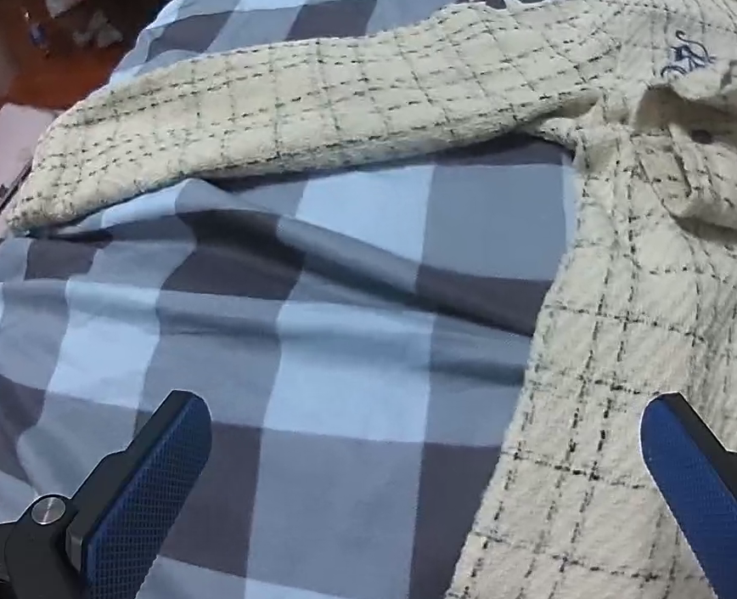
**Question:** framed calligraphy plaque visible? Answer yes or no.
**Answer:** no

**Question:** How far away from the viewer does the point at (548, 538) sit? Roughly is fine.
**Answer:** 190 millimeters

**Question:** What distance is there between the point at (433, 268) and the point at (545, 117)? Roughly is fine.
**Answer:** 124 millimeters

**Question:** Give me the depth of the blue checked bed cover at (293, 334). Roughly is fine. Don't guess: give "n/a" if it isn't shown.
**Answer:** 273 millimeters

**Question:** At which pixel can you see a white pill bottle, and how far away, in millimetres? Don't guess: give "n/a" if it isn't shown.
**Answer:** n/a

